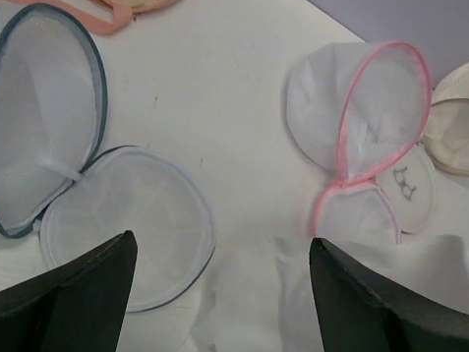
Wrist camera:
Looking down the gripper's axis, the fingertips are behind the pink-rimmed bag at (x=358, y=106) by 354 mm.
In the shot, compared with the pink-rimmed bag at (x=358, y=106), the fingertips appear lower.
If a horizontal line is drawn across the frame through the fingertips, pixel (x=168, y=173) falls above it.
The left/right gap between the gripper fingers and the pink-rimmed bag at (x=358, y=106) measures 167 mm right.
